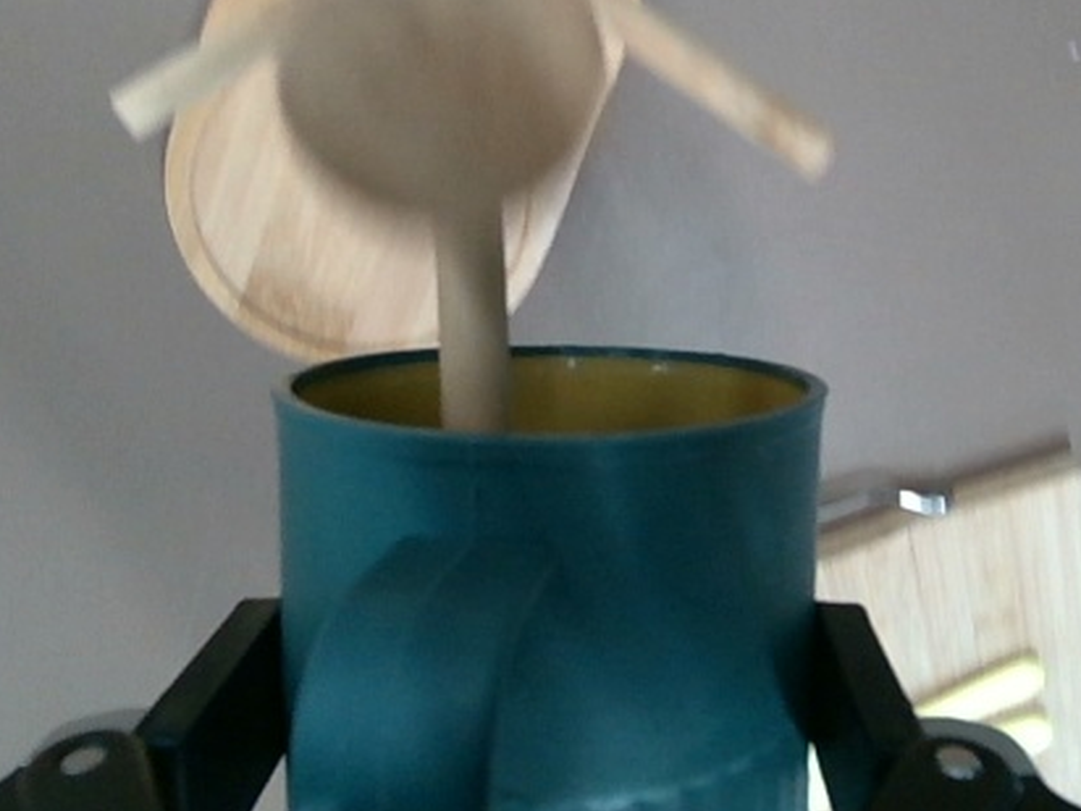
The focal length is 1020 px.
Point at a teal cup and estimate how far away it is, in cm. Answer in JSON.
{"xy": [549, 618], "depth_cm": 10.6}
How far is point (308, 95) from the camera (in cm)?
7.4
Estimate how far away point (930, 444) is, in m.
0.452
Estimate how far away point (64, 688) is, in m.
0.455
